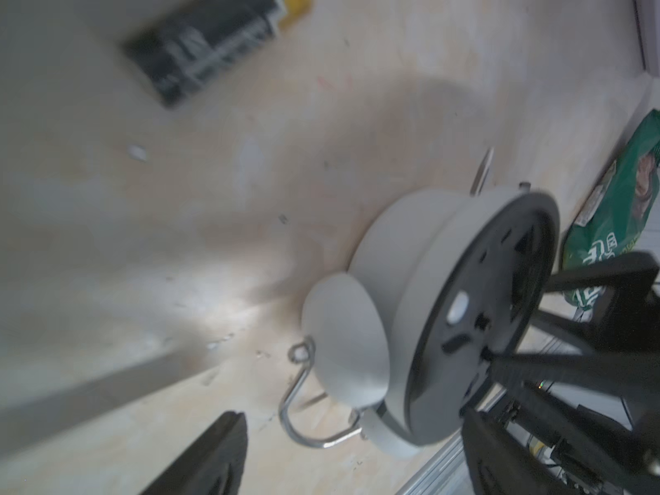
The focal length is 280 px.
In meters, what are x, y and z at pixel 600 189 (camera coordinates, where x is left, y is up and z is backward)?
(-0.320, 0.064, -0.311)

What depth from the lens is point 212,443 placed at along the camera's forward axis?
74 millimetres

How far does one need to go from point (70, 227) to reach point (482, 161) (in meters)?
0.188

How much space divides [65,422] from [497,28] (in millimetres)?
225

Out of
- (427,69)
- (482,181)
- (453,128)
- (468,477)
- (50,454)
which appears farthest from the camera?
(468,477)

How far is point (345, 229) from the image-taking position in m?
0.122

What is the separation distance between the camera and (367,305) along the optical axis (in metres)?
0.097

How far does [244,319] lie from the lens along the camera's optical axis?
10.8 centimetres

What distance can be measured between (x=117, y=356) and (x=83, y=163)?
5.2 cm

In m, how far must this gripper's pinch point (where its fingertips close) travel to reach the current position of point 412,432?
0.033

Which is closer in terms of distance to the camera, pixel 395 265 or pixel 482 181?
pixel 395 265

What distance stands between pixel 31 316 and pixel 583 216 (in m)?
0.441

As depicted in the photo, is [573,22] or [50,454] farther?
[573,22]

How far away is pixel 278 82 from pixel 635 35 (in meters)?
0.359

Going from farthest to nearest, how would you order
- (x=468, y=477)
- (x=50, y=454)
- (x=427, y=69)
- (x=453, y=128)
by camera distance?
(x=468, y=477)
(x=453, y=128)
(x=427, y=69)
(x=50, y=454)

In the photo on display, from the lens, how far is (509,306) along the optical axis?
0.127 meters

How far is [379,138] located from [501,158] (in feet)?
0.364

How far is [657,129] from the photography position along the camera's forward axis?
1.040 feet

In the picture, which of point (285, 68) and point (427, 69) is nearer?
point (285, 68)

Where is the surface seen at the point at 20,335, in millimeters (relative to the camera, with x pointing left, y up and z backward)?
(76, -21, -72)

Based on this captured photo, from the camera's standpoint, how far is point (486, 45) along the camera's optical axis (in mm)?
136

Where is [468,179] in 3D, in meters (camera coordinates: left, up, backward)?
(-0.084, 0.038, -0.164)

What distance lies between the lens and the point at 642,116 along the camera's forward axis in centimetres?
35.2

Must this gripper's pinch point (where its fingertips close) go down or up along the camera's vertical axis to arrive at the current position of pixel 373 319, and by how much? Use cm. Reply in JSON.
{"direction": "up", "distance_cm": 3.1}

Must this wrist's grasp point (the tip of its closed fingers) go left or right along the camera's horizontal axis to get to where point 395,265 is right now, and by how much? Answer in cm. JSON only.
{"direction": "right", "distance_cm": 2.0}

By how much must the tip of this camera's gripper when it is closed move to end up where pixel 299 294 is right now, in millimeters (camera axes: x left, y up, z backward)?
(18, 36, -26)

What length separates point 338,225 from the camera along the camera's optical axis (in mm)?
119
